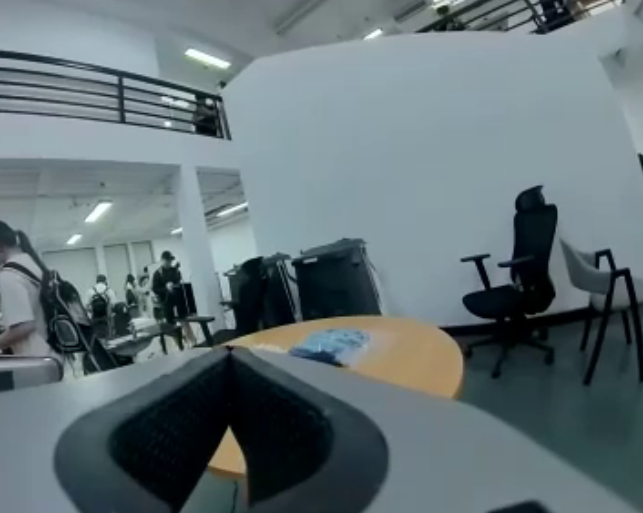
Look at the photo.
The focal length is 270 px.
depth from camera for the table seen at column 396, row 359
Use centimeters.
85.8 cm
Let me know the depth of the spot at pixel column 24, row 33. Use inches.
46.4 in
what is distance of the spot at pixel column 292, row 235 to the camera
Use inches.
119.9 in
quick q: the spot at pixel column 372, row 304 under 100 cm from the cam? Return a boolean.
false
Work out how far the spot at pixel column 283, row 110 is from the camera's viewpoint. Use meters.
2.820 m
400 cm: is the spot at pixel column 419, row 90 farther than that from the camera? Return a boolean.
false
